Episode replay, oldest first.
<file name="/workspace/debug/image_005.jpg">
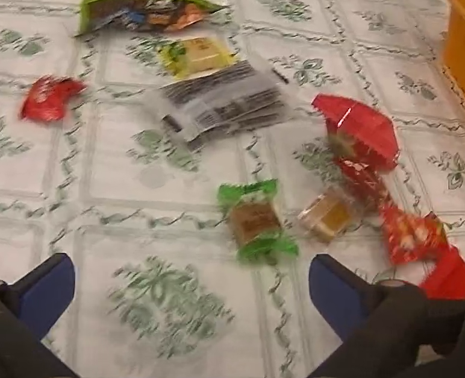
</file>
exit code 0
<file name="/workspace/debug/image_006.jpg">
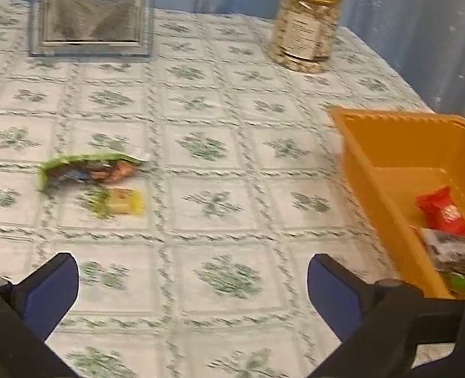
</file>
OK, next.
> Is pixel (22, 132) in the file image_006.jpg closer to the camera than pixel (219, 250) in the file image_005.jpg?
no
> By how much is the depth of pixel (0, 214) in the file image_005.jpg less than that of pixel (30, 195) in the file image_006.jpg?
19.5cm
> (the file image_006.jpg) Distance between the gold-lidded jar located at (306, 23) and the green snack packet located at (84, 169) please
about 41.6cm
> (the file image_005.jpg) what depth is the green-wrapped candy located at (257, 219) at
about 21.2cm
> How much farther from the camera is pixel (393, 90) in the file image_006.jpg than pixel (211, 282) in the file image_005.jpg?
49.2cm
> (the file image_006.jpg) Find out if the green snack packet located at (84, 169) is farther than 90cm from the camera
no
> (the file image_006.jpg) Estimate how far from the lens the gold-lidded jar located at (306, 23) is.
about 63.8cm
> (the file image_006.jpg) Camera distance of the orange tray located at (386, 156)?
about 51.4cm
